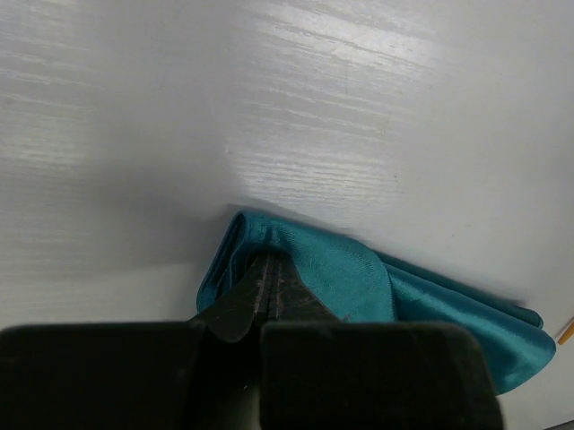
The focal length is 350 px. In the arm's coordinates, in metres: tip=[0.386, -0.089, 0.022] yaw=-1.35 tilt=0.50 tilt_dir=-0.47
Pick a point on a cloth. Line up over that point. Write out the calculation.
Cloth: pixel (365, 286)
Where the gripper would land: (270, 248)
Gap right in the image ~ 0.044 m
Gap up in the image ~ -0.026 m
Image right, in the arm's axes = (cos(yaw), sin(yaw)) = (cos(-1.35), sin(-1.35)) = (0.219, -0.976)
Image up, in the arm's axes = (-sin(yaw), cos(yaw)) = (0.976, 0.219)
Move = gap right * image right + gap up * image up = 0.044 * (0.219, -0.976) + (-0.026) * (0.976, 0.219) = (-0.016, -0.049) m
Target = tip + move = (0.386, -0.089) + (-0.016, -0.049) = (0.370, -0.138) m
Length of the move = sqrt((-0.016)**2 + (-0.049)**2) = 0.052 m
Already lined up (within 0.02 m)? 0.052 >= 0.02, so no
